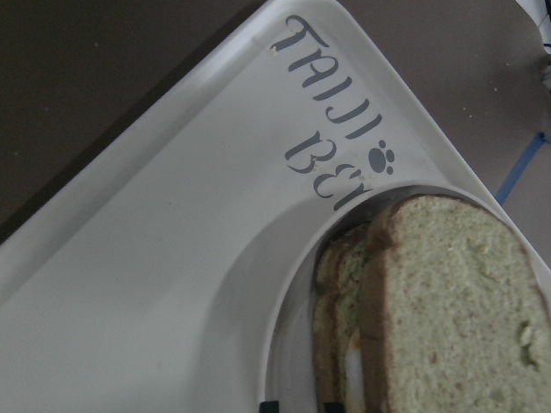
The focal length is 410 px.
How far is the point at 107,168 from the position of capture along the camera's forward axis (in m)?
0.172

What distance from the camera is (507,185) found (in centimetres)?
28.3

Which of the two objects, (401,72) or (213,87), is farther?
(401,72)

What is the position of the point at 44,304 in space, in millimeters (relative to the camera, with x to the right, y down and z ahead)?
(-92, 39, 161)

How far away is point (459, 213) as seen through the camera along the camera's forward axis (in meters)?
0.198

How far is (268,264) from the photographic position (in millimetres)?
202

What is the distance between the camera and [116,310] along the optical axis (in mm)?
172

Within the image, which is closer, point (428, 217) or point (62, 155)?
point (62, 155)

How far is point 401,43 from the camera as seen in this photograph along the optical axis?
0.820ft

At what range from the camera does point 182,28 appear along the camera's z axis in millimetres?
193

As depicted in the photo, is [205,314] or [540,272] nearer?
[205,314]

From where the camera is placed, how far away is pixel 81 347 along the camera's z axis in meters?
0.165

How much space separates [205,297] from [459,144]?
190 millimetres

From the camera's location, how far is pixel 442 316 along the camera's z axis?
182mm

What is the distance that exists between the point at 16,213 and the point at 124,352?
72 millimetres

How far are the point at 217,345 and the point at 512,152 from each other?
0.791 feet

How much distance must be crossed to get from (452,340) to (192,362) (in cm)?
11.7

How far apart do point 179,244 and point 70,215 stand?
1.83 inches

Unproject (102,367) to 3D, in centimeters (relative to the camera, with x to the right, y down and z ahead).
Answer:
(-7.2, 6.7, 16.8)

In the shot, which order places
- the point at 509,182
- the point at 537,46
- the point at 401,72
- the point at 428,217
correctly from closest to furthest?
the point at 428,217, the point at 401,72, the point at 509,182, the point at 537,46

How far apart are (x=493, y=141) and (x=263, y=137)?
0.173m

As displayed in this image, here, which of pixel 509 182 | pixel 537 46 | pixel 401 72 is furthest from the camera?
pixel 537 46

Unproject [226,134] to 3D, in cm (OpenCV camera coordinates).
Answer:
(-2.4, -3.5, 19.7)
